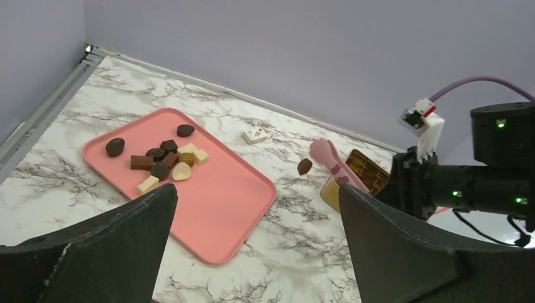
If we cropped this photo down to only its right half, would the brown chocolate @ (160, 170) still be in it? no
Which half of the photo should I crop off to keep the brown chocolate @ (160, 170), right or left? right
